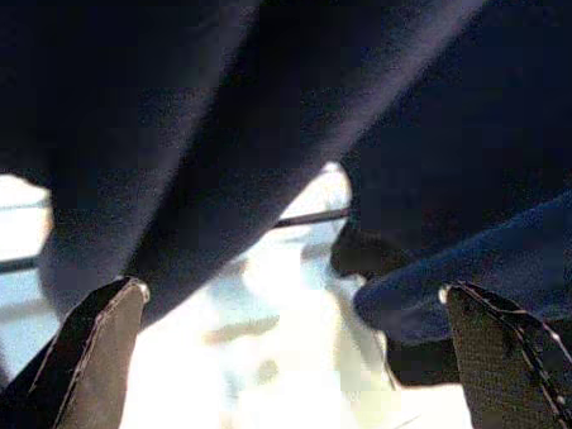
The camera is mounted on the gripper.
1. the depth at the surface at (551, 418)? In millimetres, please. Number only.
74
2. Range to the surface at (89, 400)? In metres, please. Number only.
0.075
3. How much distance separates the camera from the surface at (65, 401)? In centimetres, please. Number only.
6.8
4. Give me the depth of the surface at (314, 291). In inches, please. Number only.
31.9
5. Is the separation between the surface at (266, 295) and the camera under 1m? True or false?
true
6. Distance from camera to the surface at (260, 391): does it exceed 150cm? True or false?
false
